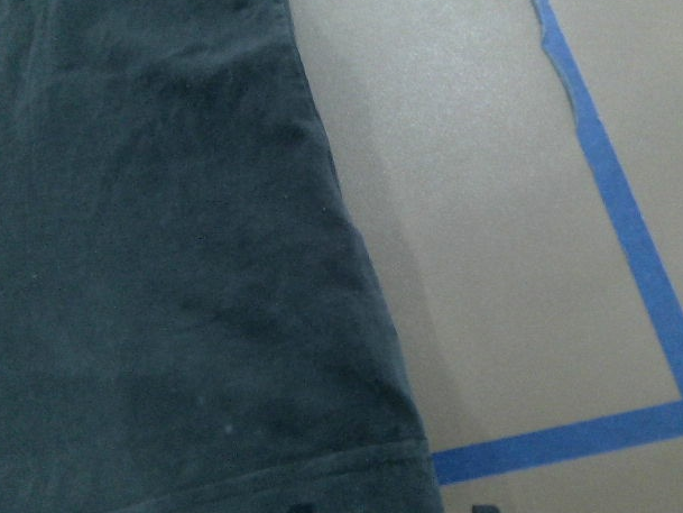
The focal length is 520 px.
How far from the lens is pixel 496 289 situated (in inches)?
6.98

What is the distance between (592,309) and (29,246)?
225mm

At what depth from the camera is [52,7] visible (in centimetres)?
26.8

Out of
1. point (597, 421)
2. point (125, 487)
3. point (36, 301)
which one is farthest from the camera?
point (36, 301)

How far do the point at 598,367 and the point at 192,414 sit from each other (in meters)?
0.14

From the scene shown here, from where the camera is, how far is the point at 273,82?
0.21m

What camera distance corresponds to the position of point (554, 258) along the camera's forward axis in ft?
0.58

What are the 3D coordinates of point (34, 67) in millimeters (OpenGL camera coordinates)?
(-153, 94, -258)

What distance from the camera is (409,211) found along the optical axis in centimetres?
19.3

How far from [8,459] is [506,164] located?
0.22 m

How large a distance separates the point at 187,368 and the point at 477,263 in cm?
11.1

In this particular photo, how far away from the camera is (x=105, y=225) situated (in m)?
0.22

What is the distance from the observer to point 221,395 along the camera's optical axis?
0.18 m

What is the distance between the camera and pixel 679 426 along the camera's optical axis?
153 mm

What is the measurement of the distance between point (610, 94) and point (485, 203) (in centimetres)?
6.2

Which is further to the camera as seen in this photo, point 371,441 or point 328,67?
point 328,67

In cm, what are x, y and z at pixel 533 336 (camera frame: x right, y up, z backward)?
(6.3, -2.6, -17.0)

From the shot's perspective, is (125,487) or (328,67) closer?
(125,487)

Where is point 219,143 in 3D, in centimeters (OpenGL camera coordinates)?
(-5.0, 4.7, -21.4)

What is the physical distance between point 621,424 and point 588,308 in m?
0.04

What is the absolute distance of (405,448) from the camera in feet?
0.53

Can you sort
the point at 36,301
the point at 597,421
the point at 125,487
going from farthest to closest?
the point at 36,301 > the point at 125,487 > the point at 597,421

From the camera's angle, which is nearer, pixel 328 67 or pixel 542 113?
pixel 542 113
